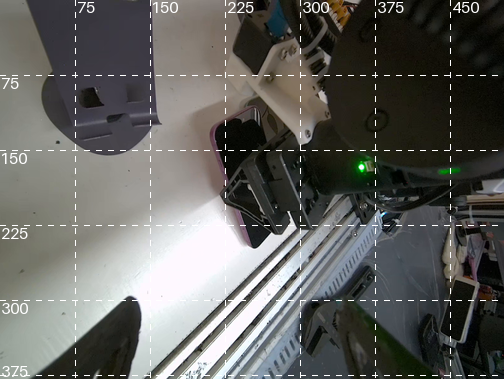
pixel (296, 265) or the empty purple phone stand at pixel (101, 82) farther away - Pixel (296, 265).
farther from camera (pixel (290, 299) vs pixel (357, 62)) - Pixel (290, 299).
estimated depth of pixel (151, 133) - 0.210 metres.
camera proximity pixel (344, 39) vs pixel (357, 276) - Pixel (344, 39).
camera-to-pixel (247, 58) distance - 0.153 metres.
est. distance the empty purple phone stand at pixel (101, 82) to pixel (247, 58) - 0.099 metres.
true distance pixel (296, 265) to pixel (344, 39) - 0.280 metres.
